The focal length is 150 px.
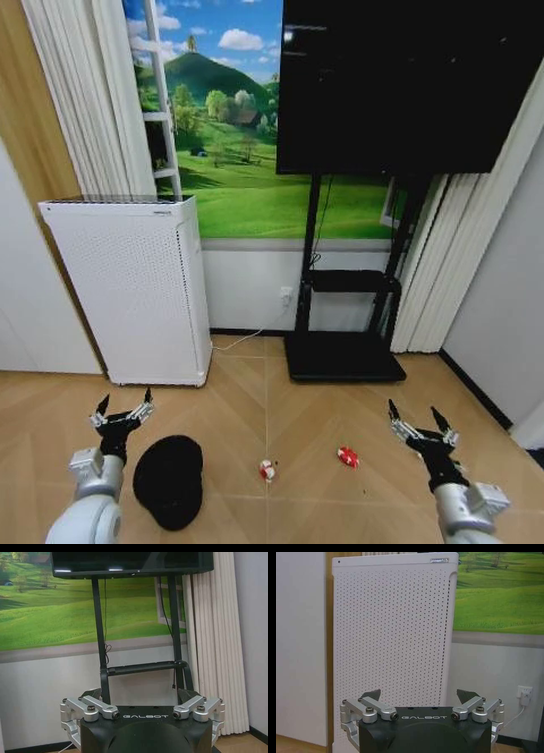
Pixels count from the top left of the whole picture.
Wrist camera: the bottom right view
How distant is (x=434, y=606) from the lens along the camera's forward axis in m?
0.532

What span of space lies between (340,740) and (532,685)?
1.047 metres

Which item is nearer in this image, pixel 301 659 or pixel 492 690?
pixel 301 659

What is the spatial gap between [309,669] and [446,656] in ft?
1.903

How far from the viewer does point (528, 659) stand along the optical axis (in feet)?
2.779

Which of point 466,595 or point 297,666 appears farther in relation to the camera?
point 466,595

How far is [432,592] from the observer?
53.0 cm

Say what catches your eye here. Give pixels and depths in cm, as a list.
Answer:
- white air purifier (393, 635): 57.3 cm

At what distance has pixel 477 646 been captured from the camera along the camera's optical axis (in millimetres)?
911

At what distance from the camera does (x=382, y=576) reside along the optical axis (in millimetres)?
568

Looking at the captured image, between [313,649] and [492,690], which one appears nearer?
[313,649]

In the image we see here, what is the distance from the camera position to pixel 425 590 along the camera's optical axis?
53.5 cm

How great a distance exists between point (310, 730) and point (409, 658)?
604 millimetres

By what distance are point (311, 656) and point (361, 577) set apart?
0.389m

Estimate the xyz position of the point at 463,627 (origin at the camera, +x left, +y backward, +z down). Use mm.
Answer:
(-349, -918, -146)

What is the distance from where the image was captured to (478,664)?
920 mm

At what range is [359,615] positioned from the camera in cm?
59.7

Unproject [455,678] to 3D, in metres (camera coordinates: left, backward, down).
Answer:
(-0.312, -0.967, 0.171)
